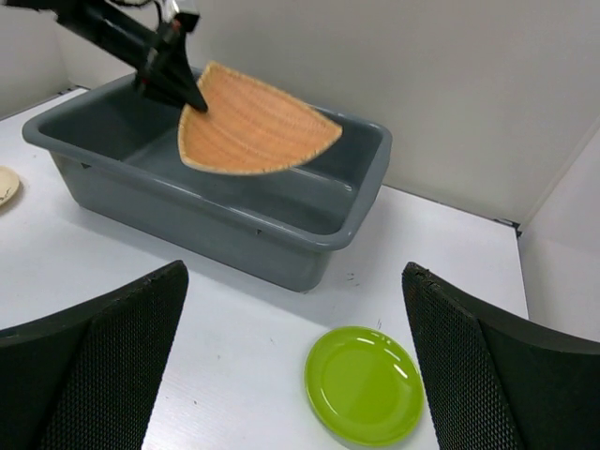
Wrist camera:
How far are the pincers' tips from the woven plate at 257,130 in cm? Tell me briefly. Looks like 40.1 centimeters.
Please find the distance between the green plate at 361,377 and the gripper's fingertips. Use cm. Tell me briefly. The green plate at 361,377 is 37.0 centimeters away.
